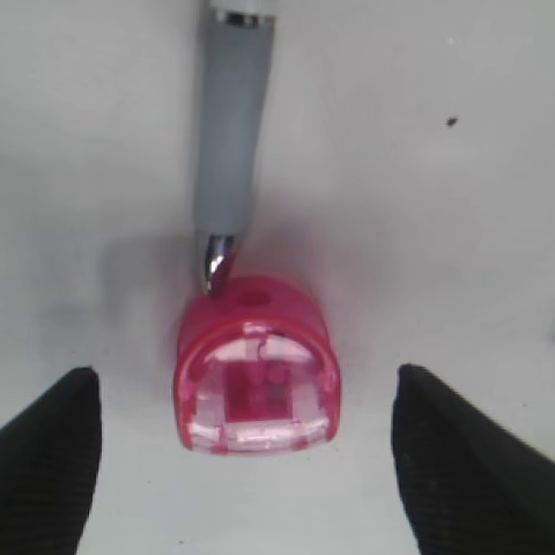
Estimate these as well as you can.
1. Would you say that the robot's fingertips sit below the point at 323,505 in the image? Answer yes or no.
No.
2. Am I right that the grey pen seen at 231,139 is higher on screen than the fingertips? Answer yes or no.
Yes.
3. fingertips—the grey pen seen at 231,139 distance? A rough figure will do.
I'd put it at 2 inches.
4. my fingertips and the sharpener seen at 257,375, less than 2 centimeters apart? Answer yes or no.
yes
